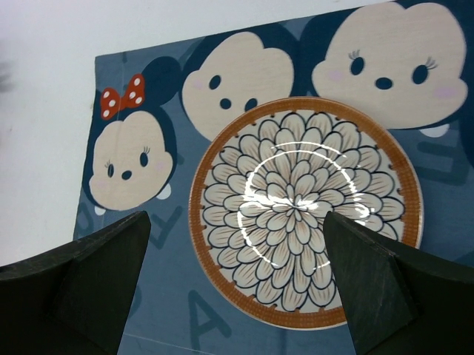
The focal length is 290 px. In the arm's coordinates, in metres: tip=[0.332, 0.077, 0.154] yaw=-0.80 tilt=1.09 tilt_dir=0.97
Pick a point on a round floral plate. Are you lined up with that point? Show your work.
Round floral plate: at (297, 159)
Where the gripper would land if lowered straight down: (291, 225)
Error right in the picture: about 0.008 m
Error up in the picture: about 0.064 m
Picture right, in the arm's axes = (cos(yaw), sin(yaw)) = (cos(-0.80), sin(-0.80)) = (0.697, -0.717)
Picture up, in the arm's axes = (-sin(yaw), cos(yaw)) = (0.717, 0.697)
Move = error right * picture right + error up * picture up = 0.008 * (0.697, -0.717) + 0.064 * (0.717, 0.697) = (0.051, 0.039) m
Goal = tip + move = (0.332, 0.077) + (0.051, 0.039) = (0.383, 0.116) m
Distance to move = sqrt(0.051^2 + 0.039^2) = 0.064 m
Lined up (within 0.02 m)? 0.064 >= 0.02, so no
